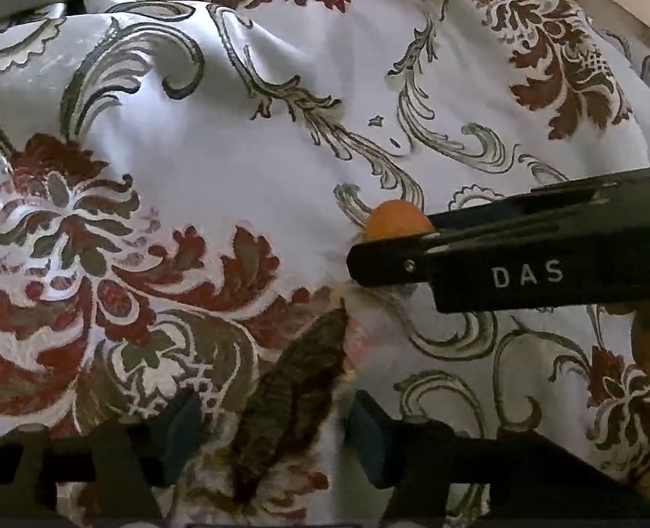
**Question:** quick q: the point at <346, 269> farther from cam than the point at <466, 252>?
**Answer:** Yes.

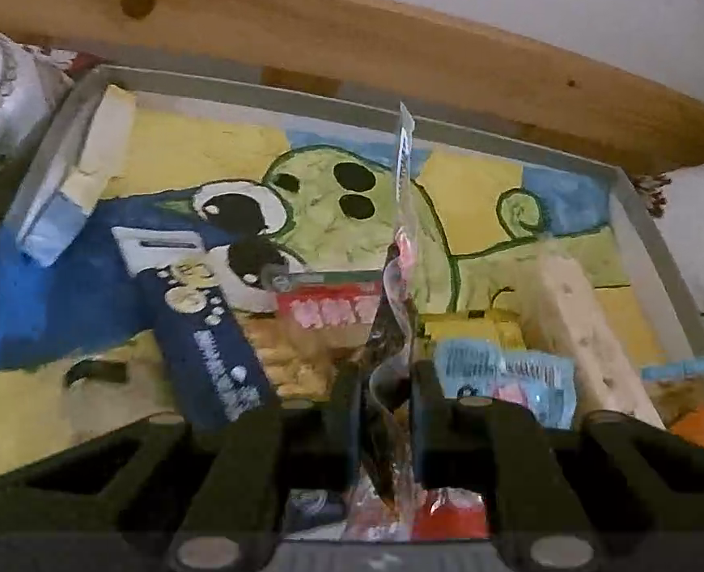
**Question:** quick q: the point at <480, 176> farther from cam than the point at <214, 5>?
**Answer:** Yes.

